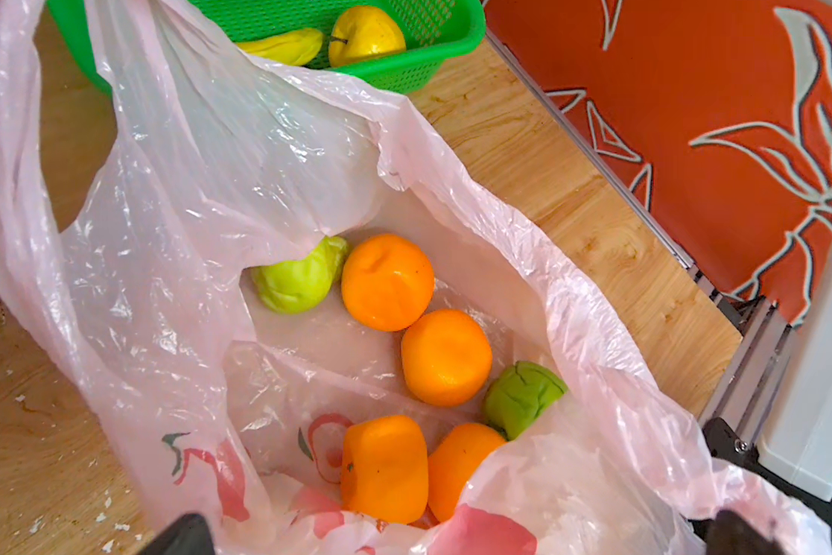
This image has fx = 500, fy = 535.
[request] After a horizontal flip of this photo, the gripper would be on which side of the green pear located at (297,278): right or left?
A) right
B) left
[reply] B)
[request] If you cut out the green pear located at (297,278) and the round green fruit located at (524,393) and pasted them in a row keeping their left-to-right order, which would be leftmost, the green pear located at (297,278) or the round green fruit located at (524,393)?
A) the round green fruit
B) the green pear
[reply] B)
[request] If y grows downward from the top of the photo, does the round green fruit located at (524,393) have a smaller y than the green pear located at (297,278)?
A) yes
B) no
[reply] B)
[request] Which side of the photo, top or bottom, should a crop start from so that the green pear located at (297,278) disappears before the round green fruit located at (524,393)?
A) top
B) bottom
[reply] A)
